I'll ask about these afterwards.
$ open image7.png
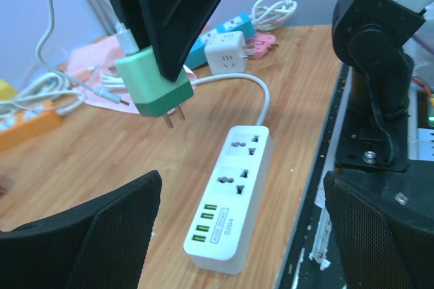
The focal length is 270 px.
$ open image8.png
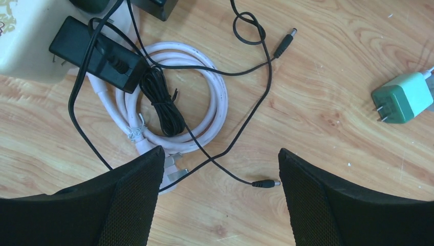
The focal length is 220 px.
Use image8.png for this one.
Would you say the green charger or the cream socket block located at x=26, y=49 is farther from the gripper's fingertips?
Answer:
green charger
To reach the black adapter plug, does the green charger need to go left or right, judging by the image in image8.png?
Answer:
left
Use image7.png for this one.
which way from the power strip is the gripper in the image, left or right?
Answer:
right
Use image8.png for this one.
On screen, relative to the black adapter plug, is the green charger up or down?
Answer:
down
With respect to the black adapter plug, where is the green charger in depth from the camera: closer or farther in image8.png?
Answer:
farther
